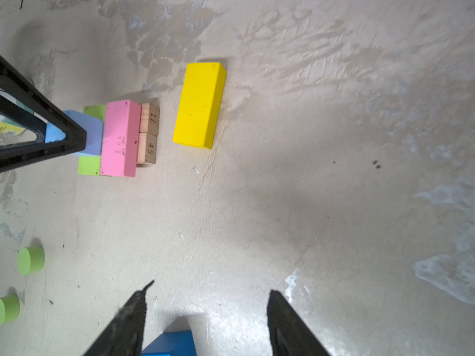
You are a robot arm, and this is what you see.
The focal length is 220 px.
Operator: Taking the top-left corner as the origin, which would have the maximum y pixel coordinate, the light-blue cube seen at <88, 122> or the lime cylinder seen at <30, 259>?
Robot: the lime cylinder
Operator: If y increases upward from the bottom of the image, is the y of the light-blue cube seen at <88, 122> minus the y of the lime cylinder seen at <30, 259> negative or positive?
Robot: positive
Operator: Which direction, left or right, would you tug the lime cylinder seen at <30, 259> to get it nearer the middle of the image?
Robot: right
